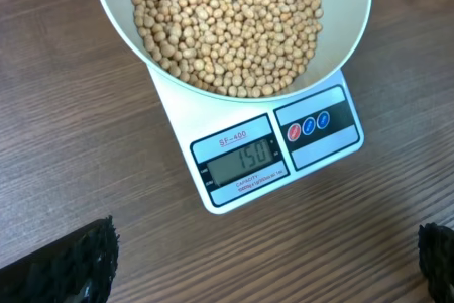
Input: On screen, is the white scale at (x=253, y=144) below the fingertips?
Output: No.
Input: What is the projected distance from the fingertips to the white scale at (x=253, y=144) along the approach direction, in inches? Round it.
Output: 6 in.
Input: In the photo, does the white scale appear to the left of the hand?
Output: Yes.
